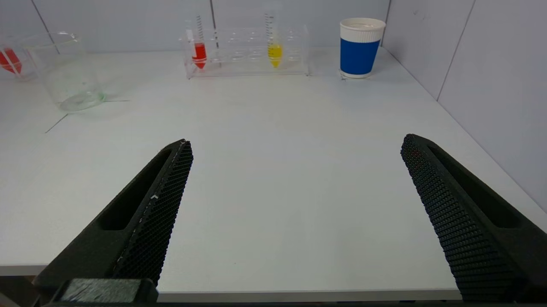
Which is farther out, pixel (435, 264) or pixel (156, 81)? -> pixel (156, 81)
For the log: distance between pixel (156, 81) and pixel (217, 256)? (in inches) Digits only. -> 16.3
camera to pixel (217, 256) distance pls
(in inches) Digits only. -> 9.2
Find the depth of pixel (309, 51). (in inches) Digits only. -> 25.3
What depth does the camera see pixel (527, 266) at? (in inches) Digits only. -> 2.5
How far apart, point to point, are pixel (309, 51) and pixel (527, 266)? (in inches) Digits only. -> 25.2
